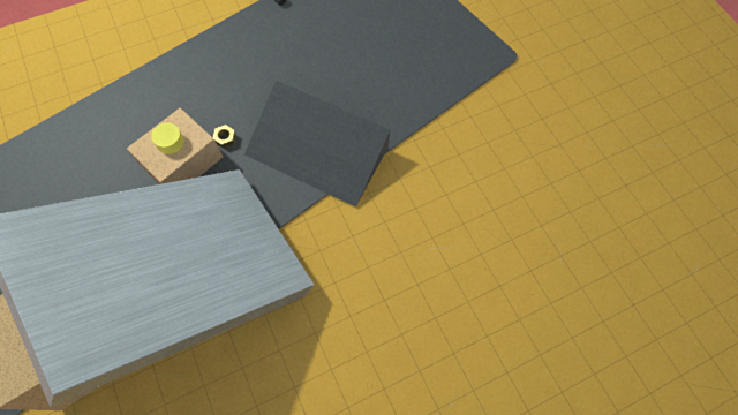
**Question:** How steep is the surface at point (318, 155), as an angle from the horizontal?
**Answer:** around 26°

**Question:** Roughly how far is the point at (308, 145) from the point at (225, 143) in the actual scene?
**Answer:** around 0.083 metres

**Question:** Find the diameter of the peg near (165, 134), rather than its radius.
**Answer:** around 0.025 metres

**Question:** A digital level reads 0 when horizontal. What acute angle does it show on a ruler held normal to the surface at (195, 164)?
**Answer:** around 0°

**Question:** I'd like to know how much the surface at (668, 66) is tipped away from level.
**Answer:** around 0°

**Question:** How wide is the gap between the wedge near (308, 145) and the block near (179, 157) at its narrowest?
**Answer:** around 0.021 metres

